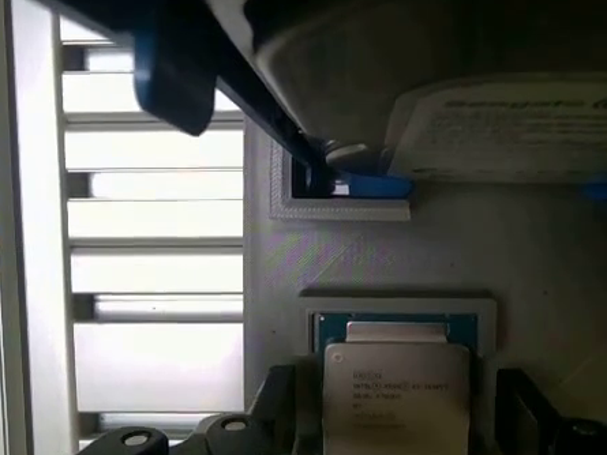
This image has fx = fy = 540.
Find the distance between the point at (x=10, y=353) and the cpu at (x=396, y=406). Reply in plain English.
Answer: They're about 12.9 centimeters apart.
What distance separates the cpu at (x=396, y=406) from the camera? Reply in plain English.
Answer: The cpu at (x=396, y=406) sits about 14.9 centimeters away.
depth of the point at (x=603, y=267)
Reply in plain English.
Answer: It's roughly 15.5 centimeters from the lens.
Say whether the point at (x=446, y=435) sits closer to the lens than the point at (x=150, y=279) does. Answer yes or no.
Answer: Yes
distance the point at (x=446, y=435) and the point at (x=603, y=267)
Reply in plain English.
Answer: 6.9 centimeters
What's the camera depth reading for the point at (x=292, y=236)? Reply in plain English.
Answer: Estimated at 16.4 centimeters.
